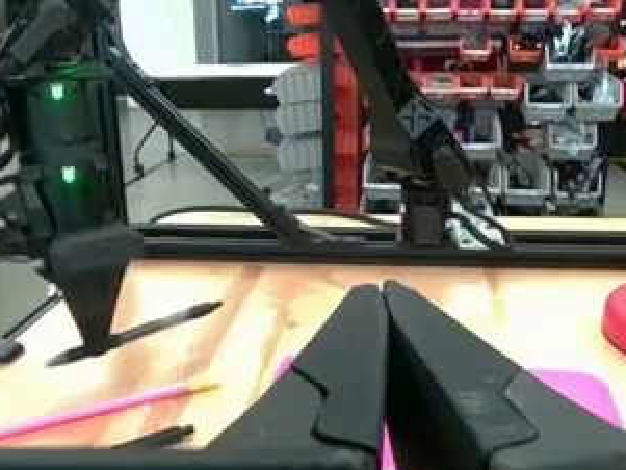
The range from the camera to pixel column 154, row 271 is 81 cm.
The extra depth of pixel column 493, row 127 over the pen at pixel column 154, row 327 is 201 cm.
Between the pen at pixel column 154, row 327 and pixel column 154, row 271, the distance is 17 cm.
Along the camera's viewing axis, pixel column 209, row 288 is 75 cm out.
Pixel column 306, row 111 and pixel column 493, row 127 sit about 100 cm from each other.
